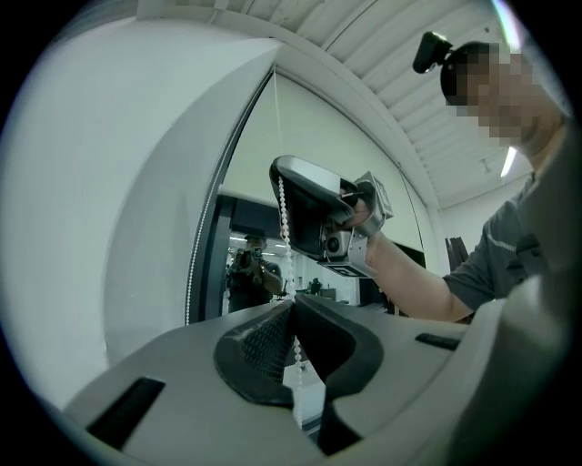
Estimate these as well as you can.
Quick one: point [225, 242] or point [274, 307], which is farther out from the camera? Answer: point [225, 242]
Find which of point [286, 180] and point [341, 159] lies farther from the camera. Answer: point [341, 159]
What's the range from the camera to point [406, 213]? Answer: approx. 92.3 cm
